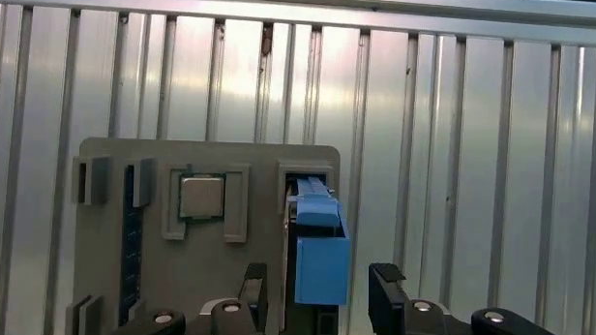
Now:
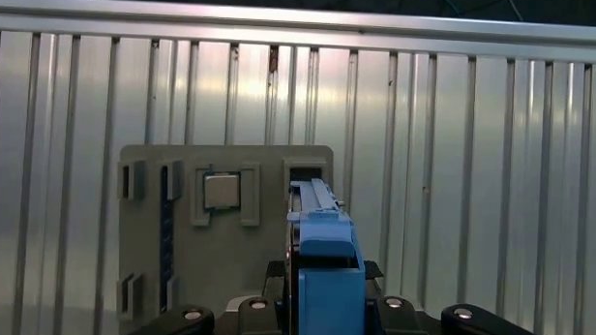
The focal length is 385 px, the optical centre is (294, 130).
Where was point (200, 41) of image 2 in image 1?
[179, 15]
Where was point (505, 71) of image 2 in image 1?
[548, 59]
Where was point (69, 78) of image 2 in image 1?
[17, 59]
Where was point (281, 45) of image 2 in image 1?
[276, 23]
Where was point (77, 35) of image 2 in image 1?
[29, 5]
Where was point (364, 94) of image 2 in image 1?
[376, 85]
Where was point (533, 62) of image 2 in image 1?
[583, 49]
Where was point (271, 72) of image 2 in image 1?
[263, 55]
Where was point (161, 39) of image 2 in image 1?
[130, 12]
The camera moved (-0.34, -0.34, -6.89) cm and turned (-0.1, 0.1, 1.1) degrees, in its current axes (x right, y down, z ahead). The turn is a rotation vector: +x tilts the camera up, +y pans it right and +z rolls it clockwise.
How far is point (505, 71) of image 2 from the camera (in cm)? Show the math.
In image 1: (548, 59)
Lens distortion: small
Corrected for the turn = (548, 59) rotated by (0.1, -0.1, -1.1) degrees = (546, 54)
Parallax in x = 546 - 505 = 41 px
Pixels from centre = 546 - 294 = 252 px
Depth = (focal length * move right - pixels from centre * move ahead) / parallax = (385 * (-0.34) - 252 * (-6.89)) / 41 = (-130.9 - (-1736.28)) / 41 = 1605.38 / 41 = 39.2 cm
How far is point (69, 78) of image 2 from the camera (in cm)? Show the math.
In image 1: (17, 59)
Lens distortion: small
Corrected for the turn = (17, 59) rotated by (0.1, -0.1, -1.1) degrees = (15, 64)
Parallax in x = 15 - 69 = -54 px
Pixels from centre = 15 - 294 = -279 px
Depth = (focal length * move right - pixels from centre * move ahead) / parallax = (385 * (-0.34) - (-279) * (-6.89)) / (-54) = (-130.9 - 1922.31) / (-54) = -2053.21 / (-54) = 38.0 cm
